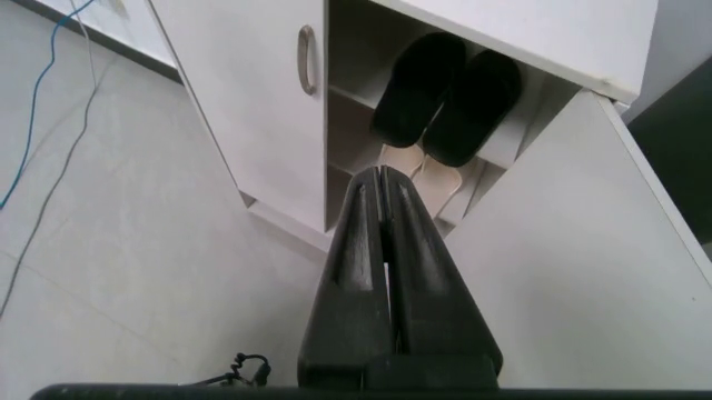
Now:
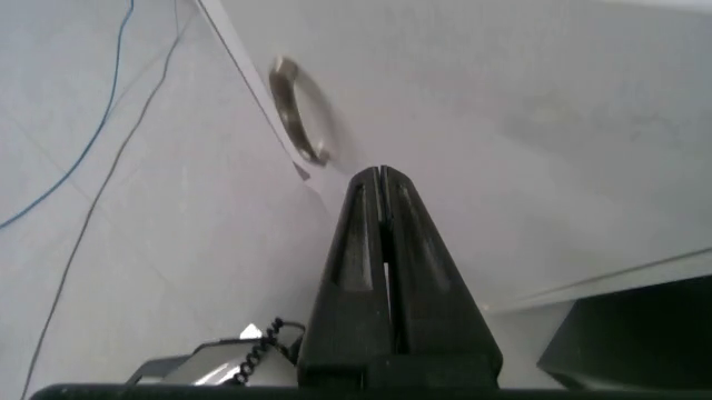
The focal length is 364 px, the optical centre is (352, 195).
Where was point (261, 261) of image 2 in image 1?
[218, 285]
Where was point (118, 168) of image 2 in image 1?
[45, 221]
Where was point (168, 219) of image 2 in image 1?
[112, 263]
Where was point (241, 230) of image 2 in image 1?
[193, 260]
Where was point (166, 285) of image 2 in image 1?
[119, 326]
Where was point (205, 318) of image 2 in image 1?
[167, 349]
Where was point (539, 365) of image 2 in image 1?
hidden
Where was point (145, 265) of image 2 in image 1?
[92, 312]
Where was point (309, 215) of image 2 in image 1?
[257, 236]
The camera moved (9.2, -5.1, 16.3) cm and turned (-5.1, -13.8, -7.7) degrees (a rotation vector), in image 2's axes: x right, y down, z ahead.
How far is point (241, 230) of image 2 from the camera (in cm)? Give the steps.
Same point in image 1: (193, 260)
Lens distortion: small
With the camera's turn undone = (193, 260) rotated by (5.1, 13.8, 7.7) degrees = (285, 209)
Disparity in x = 285 - 241 = 44 px
Pixels from centre = 285 - 352 = -67 px
Depth = (focal length * move right - pixels from centre * move ahead) / disparity = (364 * 9.2 - (-67) * 16.3) / 44 = (3348.8 - (-1092.1)) / 44 = 4440.9 / 44 = 100.9 cm
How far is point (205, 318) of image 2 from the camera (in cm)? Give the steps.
Same point in image 1: (167, 349)
Lens distortion: small
With the camera's turn undone = (167, 349) rotated by (5.1, 13.8, 7.7) degrees = (256, 283)
Disparity in x = 256 - 205 = 51 px
Pixels from centre = 256 - 352 = -96 px
Depth = (focal length * move right - pixels from centre * move ahead) / disparity = (364 * 9.2 - (-96) * 16.3) / 51 = (3348.8 - (-1564.8)) / 51 = 4913.6 / 51 = 96.3 cm
